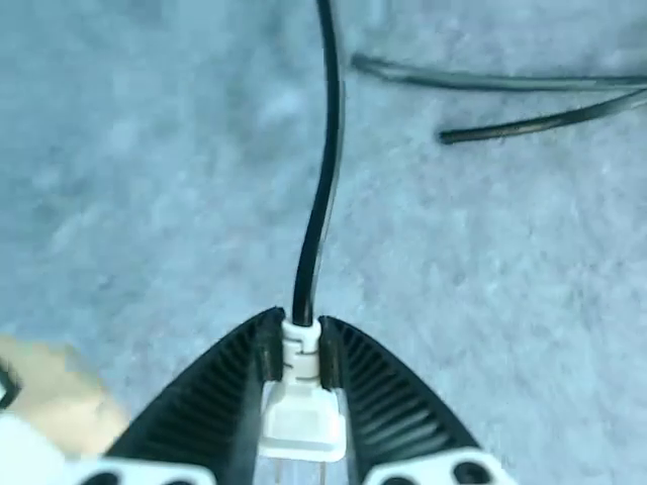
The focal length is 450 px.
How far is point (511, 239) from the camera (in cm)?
20.5
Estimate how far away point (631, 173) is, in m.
0.21
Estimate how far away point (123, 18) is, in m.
0.14
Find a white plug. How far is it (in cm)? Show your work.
Position in the image: (304, 421)
Opposite edges: (302, 327), (302, 459)
Size in the image = 459 - 327 = 132 px
Actual size: about 3.4 cm
Distance from the camera = focal length * actual size / size in the image = 450 * 3.4 / 132 = 11.6 cm
